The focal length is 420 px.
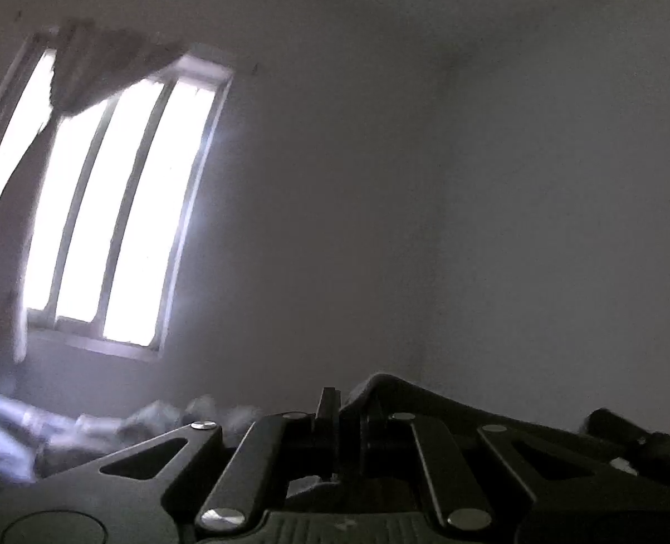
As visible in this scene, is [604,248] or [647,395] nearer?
[647,395]

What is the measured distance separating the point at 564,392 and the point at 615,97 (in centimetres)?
111.0

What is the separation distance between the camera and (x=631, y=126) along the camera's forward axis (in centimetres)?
114.8

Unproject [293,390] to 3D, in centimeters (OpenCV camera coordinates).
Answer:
(-14.6, 41.0, 141.3)

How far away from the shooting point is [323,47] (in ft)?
5.627

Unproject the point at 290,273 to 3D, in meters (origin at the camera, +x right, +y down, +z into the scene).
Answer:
(-0.157, 0.005, 1.477)

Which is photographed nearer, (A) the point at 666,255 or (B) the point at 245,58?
(A) the point at 666,255

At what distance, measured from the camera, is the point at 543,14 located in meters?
1.616

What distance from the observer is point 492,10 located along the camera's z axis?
5.624 feet

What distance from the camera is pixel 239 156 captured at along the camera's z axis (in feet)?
4.782

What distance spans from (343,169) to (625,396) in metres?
1.306

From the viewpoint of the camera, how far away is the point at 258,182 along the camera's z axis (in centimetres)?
147.6

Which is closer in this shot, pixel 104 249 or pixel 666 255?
pixel 666 255

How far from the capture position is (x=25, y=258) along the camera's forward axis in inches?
40.04

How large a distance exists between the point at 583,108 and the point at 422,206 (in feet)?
2.742

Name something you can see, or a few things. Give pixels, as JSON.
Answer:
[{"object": "dark garment", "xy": [423, 400]}]

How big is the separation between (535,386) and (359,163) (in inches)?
43.27

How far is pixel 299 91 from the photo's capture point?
5.296ft
